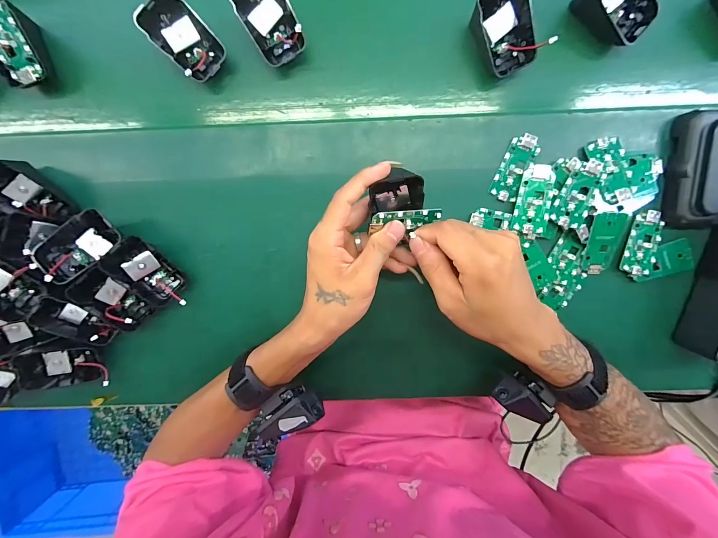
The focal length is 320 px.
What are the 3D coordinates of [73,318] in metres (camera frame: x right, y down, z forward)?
(-0.294, 0.051, 0.333)

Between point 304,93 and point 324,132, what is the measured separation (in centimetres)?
4.8

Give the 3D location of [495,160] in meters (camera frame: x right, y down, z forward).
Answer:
(0.134, -0.107, 0.319)

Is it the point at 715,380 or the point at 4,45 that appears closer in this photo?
the point at 4,45

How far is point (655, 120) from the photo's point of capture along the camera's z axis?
315 mm

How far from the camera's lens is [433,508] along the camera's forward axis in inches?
11.49

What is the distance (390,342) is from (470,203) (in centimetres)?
17.4

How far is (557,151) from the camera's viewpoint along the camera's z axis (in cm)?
31.3

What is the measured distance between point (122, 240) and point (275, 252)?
0.138 meters

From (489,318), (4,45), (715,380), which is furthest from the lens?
(715,380)

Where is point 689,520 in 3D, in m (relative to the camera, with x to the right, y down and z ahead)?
(0.238, 0.181, 0.233)

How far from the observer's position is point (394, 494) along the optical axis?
12.79 inches

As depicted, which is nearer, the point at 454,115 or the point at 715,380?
the point at 454,115

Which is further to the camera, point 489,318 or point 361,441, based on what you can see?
point 361,441

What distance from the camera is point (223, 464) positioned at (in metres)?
0.316

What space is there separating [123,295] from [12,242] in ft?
0.307

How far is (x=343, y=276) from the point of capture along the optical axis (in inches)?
10.23

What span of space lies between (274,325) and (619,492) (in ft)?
1.132

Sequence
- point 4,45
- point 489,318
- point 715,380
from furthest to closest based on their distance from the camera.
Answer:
point 715,380 → point 4,45 → point 489,318

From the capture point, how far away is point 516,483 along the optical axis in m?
0.375

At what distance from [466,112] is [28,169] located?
422 millimetres

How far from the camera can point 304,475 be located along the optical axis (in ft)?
1.329

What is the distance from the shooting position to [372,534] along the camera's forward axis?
10.71 inches
